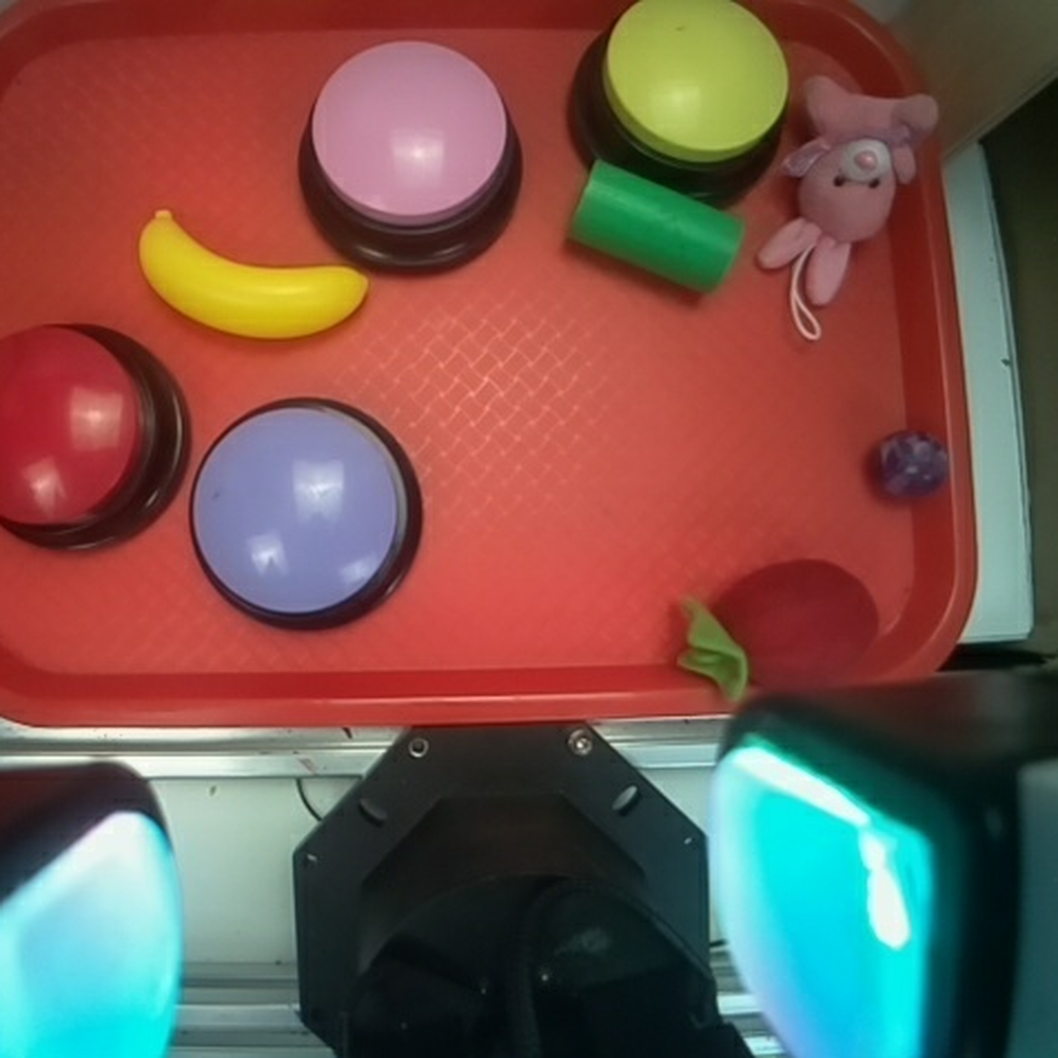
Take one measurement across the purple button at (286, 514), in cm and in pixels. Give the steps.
Real span ≈ 7.9 cm
Opposite edges: (191, 514), (420, 514)
Apparent span = 420 − 191 = 229 px
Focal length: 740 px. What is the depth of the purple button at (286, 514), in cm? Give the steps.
Depth = focal length × real span / apparent span = 740 × 7.9 / 229 = 25.5 cm
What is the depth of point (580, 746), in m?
0.27
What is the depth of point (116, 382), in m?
0.25
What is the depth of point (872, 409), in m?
0.29
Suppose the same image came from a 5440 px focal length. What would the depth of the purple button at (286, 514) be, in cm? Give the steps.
Depth = focal length × real span / apparent span = 5440 × 7.9 / 229 = 187.7 cm
